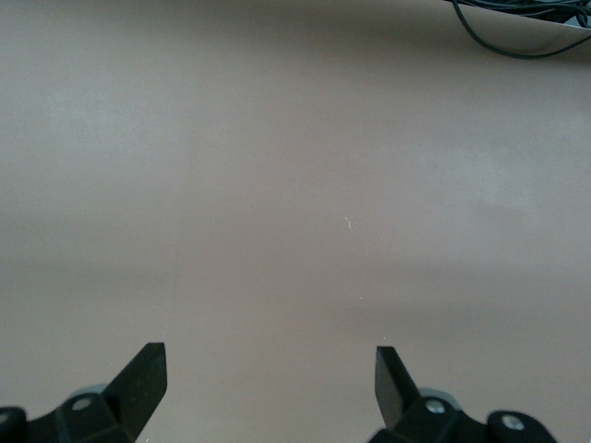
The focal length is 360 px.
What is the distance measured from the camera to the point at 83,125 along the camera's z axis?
529 millimetres

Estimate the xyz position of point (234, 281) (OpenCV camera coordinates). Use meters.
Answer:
(-0.101, 0.093, 0.564)

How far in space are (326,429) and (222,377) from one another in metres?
0.198

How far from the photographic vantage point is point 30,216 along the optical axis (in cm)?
53.6

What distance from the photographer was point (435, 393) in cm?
60.1

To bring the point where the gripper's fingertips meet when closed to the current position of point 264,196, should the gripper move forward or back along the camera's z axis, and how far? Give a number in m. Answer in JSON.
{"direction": "forward", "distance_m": 0.391}

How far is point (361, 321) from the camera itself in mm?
583

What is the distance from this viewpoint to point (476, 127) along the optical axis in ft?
1.845

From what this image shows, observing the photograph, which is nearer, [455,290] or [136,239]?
[136,239]

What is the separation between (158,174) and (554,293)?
675 millimetres

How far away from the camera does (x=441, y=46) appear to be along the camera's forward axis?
547 mm

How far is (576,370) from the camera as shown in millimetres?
613

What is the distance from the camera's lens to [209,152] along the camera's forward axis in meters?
0.543

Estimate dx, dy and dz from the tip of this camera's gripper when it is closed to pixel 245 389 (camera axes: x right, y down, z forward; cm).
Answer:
(-7.5, 21.4, 41.8)

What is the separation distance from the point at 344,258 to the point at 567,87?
448mm

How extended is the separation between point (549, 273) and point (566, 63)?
339 millimetres

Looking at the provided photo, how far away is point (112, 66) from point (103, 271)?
1.014 ft

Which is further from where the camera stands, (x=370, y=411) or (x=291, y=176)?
(x=370, y=411)

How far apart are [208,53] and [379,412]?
0.636m

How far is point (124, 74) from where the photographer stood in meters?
0.525

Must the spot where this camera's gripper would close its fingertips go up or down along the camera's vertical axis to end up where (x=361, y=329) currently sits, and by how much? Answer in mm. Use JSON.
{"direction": "down", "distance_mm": 115}

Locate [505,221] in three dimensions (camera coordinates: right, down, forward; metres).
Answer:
(0.339, -0.002, 0.580)

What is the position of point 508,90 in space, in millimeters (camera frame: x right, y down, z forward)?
(332, -209, 559)

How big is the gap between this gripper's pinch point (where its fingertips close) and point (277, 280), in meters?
0.406
